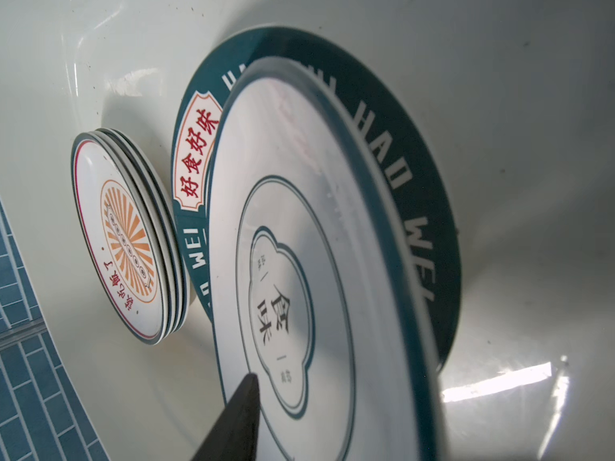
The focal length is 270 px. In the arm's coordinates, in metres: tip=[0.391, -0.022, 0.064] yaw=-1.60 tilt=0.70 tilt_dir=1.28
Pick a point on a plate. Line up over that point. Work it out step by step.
Plate: at (305, 304)
Going straight down, the gripper lands at: (365, 320)
Gap right in the picture ≈ -0.017 m
Gap up in the picture ≈ 0.013 m
Picture right, in the arm's axes = (cos(yaw), sin(yaw)) = (cos(-1.60), sin(-1.60)) = (-0.029, -1.000)
Picture up, in the arm's axes = (-sin(yaw), cos(yaw)) = (1.000, -0.029)
Move = gap right · picture right + gap up · picture up = -0.017 · (-0.029, -1.000) + 0.013 · (1.000, -0.029) = (0.013, 0.017) m
Goal = tip + move = (0.391, -0.022) + (0.013, 0.017) = (0.404, -0.005) m
Length of the move = √(0.013² + 0.017²) = 0.021 m
Lined up already (within 0.02 m)? 0.021 ≥ 0.02, so no
